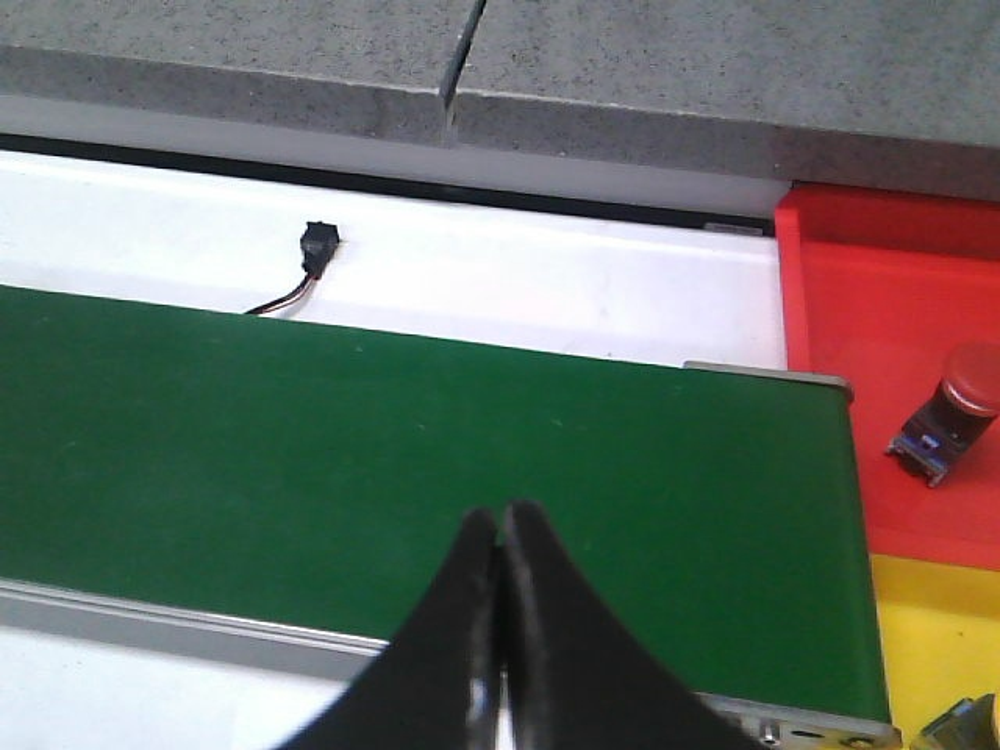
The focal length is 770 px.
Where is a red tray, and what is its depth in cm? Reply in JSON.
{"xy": [891, 274], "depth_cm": 50.0}
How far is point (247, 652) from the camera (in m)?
0.331
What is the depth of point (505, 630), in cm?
9.6
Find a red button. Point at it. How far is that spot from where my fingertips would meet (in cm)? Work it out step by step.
Where the fingertips would meet: pixel (514, 568), depth ≈ 11.7 cm
Red button: pixel (974, 363), depth ≈ 36.0 cm
Forward = object depth - fingertip depth = 36.0 - 11.7 = 24.3 cm
Right of the fingertips ≈ 21.9 cm
Down from the fingertips ≈ -2.9 cm
Distance = √(forward² + right² + down²) = √(24.3² + 21.9² + (-2.9)²) = 32.8 cm
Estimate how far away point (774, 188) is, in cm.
49.1
